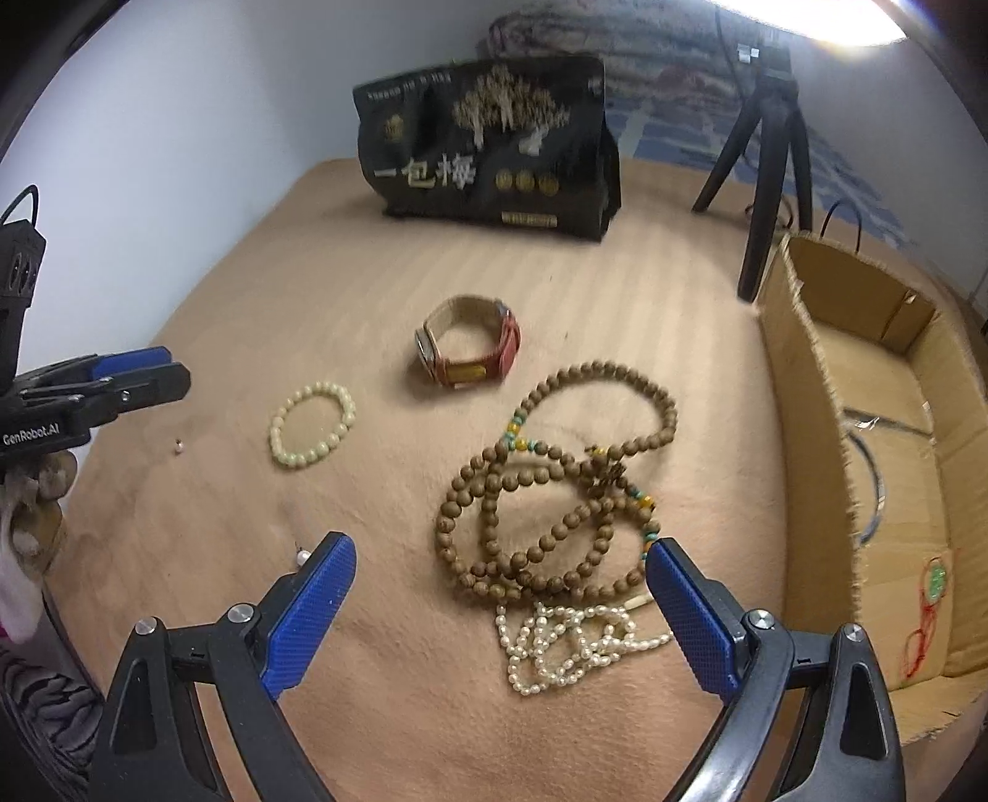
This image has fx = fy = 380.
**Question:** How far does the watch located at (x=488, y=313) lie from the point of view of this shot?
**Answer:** 0.220 m

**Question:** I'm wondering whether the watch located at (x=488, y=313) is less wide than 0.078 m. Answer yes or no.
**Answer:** yes

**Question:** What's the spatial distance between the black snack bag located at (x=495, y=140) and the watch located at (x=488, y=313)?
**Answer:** 0.153 m

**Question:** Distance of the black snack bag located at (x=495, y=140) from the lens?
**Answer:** 0.231 m

